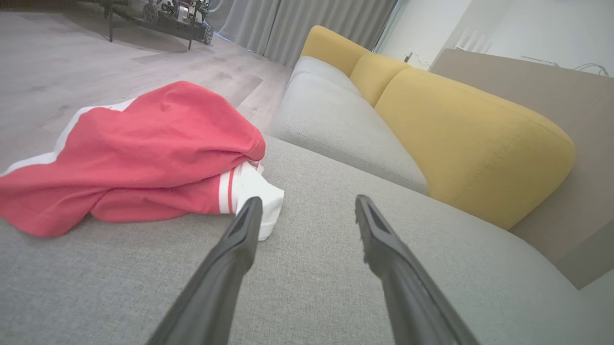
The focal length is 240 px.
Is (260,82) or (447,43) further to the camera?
(260,82)

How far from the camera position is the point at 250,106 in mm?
1540

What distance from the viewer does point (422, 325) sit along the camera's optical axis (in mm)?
53

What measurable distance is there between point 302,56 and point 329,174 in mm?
2401

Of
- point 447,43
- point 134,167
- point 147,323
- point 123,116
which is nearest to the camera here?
point 147,323

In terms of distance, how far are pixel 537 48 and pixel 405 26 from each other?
134.3 cm

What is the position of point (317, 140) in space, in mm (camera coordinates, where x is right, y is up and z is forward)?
(38, 72, 692)

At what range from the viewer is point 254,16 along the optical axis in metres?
2.988

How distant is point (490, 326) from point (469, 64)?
1.467m

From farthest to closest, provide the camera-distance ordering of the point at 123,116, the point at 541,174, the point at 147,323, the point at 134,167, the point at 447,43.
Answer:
the point at 447,43 → the point at 541,174 → the point at 123,116 → the point at 134,167 → the point at 147,323

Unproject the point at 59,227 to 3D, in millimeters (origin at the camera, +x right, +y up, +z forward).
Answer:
(-206, -53, 188)

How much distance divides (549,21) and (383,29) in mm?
2036

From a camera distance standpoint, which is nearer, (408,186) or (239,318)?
(239,318)

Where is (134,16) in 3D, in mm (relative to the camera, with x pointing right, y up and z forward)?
(-1478, 1302, 1978)

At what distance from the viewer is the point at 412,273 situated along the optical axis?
0.065 metres

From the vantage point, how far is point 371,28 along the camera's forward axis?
118.70 inches

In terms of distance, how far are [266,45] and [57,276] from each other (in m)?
3.453

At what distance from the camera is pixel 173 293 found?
7.48 inches

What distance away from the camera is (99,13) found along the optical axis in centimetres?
186.2

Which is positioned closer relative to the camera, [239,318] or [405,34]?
[239,318]

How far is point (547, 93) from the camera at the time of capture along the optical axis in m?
0.844

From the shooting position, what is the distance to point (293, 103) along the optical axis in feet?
2.847

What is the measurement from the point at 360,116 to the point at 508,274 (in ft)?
2.440
